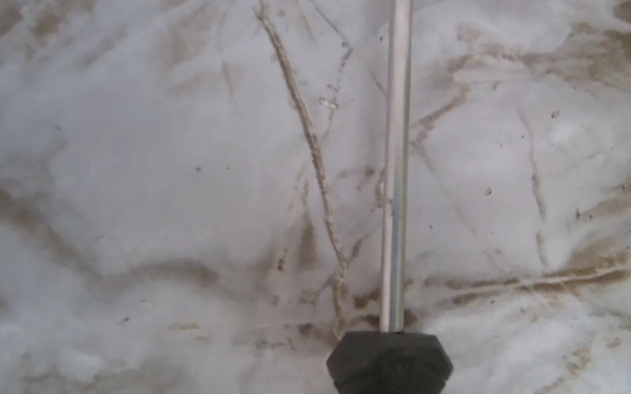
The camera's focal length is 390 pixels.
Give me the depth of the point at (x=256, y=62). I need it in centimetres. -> 12 cm.
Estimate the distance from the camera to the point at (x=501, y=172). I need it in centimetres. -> 11 cm.
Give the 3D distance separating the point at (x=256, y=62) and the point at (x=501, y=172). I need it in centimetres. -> 7 cm.
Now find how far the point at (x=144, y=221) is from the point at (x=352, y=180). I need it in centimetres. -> 6 cm.
